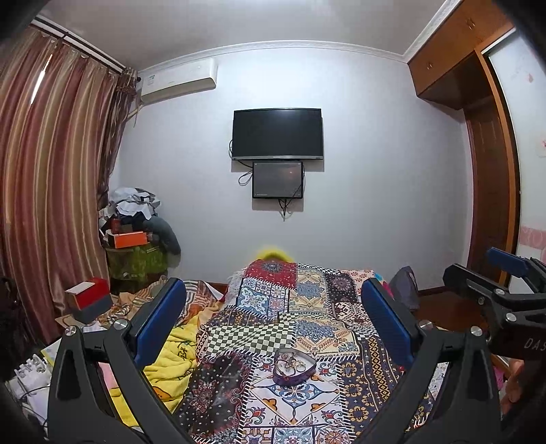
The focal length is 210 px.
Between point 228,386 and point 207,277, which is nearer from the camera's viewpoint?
point 228,386

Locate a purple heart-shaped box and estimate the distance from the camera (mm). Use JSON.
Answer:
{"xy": [292, 366], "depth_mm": 384}

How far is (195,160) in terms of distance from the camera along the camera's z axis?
5.614 ft

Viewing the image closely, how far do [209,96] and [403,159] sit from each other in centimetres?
187.3

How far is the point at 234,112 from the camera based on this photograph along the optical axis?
1.578 meters

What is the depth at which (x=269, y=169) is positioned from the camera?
1597 mm

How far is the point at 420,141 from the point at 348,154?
0.798 metres

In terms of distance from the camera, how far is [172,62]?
1.600 meters

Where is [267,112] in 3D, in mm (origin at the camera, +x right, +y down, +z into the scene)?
(-57, -879, 1560)

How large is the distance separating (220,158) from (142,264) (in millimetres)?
1084

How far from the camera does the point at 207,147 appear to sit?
5.552 feet

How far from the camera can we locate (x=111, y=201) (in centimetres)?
141.7

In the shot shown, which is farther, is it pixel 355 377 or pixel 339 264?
pixel 339 264

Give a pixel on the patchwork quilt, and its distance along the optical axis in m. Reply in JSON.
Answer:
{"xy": [307, 301], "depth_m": 0.833}

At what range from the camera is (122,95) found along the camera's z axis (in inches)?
58.29

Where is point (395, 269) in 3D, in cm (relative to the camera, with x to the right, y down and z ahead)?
(112.5, 45.8, 166.9)

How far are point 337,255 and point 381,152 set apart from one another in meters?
0.974

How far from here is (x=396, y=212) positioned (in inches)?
63.67

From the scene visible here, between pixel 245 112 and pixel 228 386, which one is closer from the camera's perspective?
pixel 228 386
